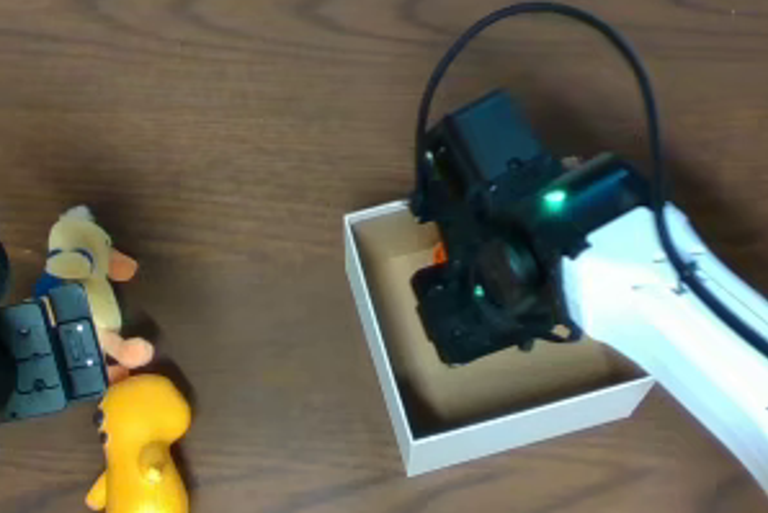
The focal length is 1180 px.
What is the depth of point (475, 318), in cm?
75.7
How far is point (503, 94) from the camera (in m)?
0.67
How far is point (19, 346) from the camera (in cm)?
65.4
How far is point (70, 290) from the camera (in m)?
0.68
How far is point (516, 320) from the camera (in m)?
0.73
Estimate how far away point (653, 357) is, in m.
0.56
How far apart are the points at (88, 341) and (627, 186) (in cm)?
31.1
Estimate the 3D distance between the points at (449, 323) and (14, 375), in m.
0.28
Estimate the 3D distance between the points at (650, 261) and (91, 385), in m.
0.32
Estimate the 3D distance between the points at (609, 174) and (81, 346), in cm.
31.0
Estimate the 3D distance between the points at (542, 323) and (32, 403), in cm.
33.2
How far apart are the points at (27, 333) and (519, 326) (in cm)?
30.0
